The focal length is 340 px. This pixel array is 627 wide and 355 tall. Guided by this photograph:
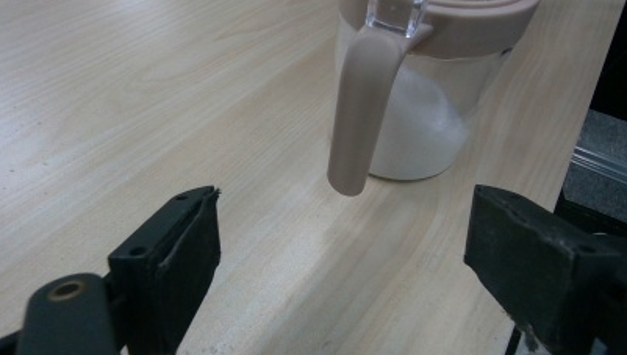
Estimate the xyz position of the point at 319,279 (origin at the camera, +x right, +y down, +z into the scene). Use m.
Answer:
(0.003, 0.046, 0.151)

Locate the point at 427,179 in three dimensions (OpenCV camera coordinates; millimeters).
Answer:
(64, 1, 190)

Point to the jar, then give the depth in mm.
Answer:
[424, 110], 153 mm

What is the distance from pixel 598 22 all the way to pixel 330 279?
1.178 ft

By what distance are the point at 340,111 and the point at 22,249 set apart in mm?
156

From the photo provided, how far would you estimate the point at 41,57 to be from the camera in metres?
0.251

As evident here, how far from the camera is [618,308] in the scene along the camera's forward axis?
61mm

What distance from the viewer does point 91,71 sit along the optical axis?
243 mm

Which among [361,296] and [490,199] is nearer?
[490,199]

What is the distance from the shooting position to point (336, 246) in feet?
0.532

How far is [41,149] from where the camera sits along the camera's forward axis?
19.3 centimetres

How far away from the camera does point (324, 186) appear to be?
18.5 centimetres

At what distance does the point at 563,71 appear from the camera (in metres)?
0.259

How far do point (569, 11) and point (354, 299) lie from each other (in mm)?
367

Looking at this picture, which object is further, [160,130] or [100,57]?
[100,57]

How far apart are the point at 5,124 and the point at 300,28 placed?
217 millimetres

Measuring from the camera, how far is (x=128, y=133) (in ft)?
0.671

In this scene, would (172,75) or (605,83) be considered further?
(605,83)
